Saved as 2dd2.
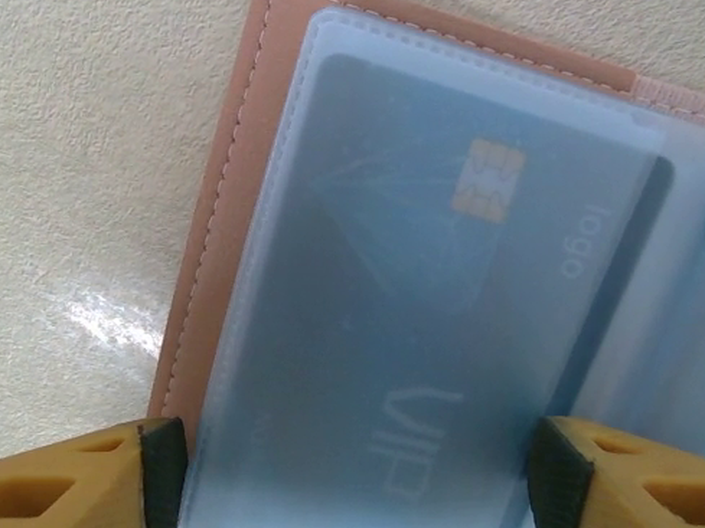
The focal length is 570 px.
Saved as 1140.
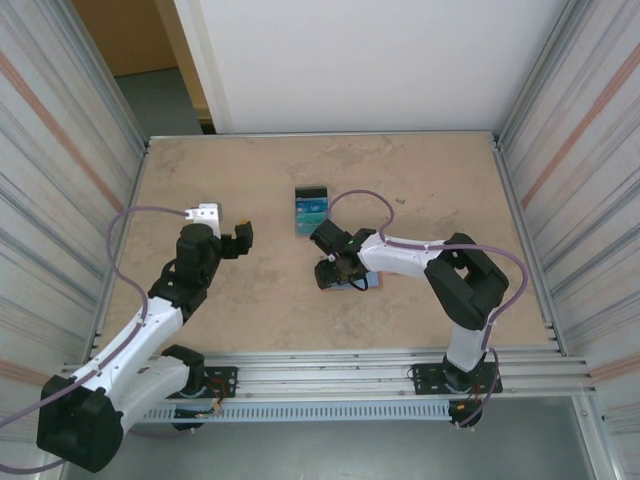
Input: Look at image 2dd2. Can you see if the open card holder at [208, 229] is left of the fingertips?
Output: yep
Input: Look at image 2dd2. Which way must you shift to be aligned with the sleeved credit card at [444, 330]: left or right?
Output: To center on the sleeved credit card at [444, 330], the arm must translate right.
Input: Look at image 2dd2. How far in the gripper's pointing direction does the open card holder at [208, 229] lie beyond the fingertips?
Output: Projected onto the approach axis, the distance from the fingertips to the open card holder at [208, 229] comes to 1.7 cm.
